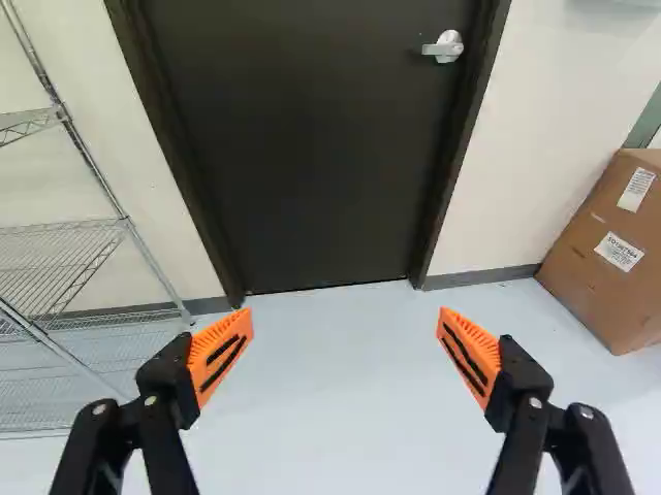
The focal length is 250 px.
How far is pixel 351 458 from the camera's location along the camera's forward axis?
2.414 ft

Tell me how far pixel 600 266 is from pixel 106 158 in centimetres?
186.6

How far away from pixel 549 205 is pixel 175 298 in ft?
5.373

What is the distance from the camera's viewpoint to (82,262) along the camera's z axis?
0.934 meters

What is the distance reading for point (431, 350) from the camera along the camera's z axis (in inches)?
39.32

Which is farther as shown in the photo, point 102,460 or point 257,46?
point 257,46

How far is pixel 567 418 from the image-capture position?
0.101 meters

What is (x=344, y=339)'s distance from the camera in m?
1.033

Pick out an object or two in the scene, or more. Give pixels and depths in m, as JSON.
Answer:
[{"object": "door", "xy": [311, 155], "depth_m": 0.892}, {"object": "pale floor", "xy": [331, 414], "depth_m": 0.826}]

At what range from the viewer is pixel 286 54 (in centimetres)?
69.4

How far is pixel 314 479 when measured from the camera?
0.700m

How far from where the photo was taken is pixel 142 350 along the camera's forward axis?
39.57 inches

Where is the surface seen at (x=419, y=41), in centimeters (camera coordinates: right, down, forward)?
(23.3, -62.2, 70.5)

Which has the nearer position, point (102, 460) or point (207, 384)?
point (102, 460)

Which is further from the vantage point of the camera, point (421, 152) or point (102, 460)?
point (421, 152)

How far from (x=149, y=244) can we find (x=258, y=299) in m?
0.495

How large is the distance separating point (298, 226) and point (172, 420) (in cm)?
97.9

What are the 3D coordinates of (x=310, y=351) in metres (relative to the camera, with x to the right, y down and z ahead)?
(-0.115, 0.379, 0.996)
